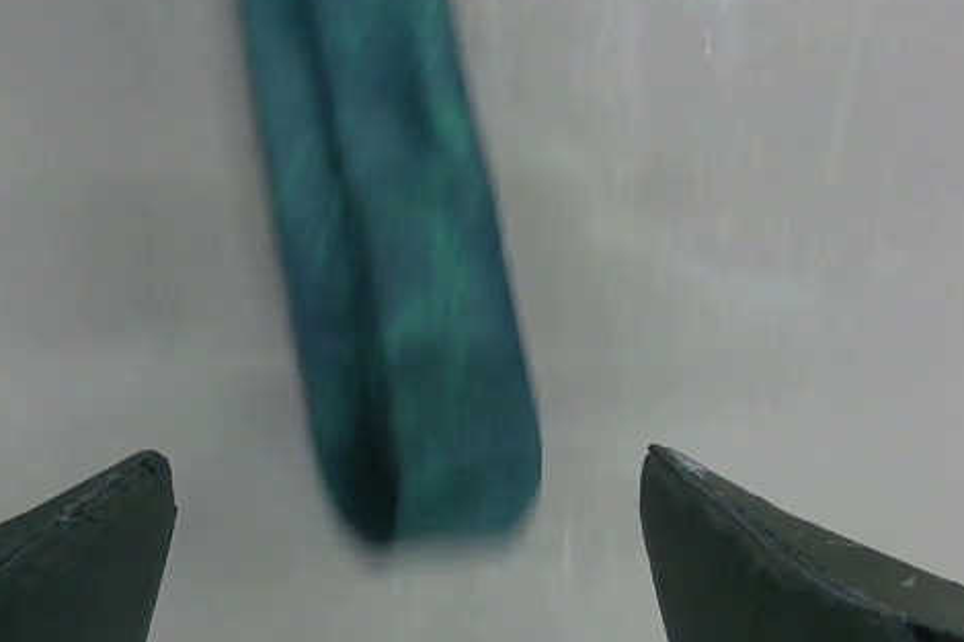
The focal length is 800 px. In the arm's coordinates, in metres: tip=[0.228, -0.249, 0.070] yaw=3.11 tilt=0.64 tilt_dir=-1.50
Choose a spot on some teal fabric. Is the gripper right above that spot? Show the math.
Teal fabric: pixel (384, 212)
Spot straight below the gripper: (417, 412)
Offset right in the image ≈ -0.008 m
Offset up in the image ≈ 0.045 m
Image right, in the arm's axes = (cos(yaw), sin(yaw)) = (cos(3.11), sin(3.11)) = (-1.000, 0.032)
Image up, in the arm's axes = (-sin(yaw), cos(yaw)) = (-0.032, -1.000)
Move = offset right × image right + offset up × image up = -0.008 × (-1.000, 0.032) + 0.045 × (-0.032, -1.000) = (0.007, -0.045) m
Target = tip + move = (0.228, -0.249) + (0.007, -0.045) = (0.235, -0.294) m
Distance to move = √(0.007² + (-0.045)²) = 0.046 m
Lined up (within 0.02 m)? 0.046 ≥ 0.02, so no
